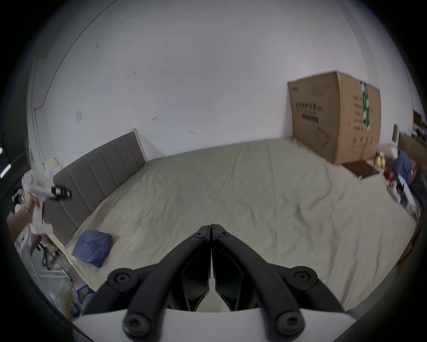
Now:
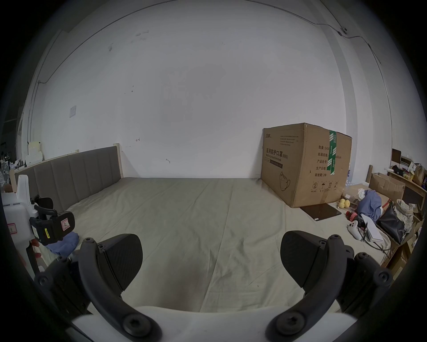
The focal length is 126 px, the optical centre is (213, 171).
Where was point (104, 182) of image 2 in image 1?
[129, 171]
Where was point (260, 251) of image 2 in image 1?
[319, 214]
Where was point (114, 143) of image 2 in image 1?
[131, 129]
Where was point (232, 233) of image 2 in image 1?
[285, 198]
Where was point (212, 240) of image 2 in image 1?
[266, 209]
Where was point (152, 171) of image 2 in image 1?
[177, 146]
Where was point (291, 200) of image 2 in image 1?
[333, 156]
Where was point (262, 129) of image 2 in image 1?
[286, 83]
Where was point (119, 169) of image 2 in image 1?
[142, 153]
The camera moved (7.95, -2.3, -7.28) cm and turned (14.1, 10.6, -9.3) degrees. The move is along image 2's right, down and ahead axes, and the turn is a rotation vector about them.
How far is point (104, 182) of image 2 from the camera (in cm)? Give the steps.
Same point in image 1: (129, 171)
Lens distortion: too large to triangulate
Estimated depth ≈ 87.5 cm
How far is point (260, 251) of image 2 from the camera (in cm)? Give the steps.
Same point in image 1: (319, 214)
Lens distortion: too large to triangulate
Estimated depth ≈ 37.6 cm
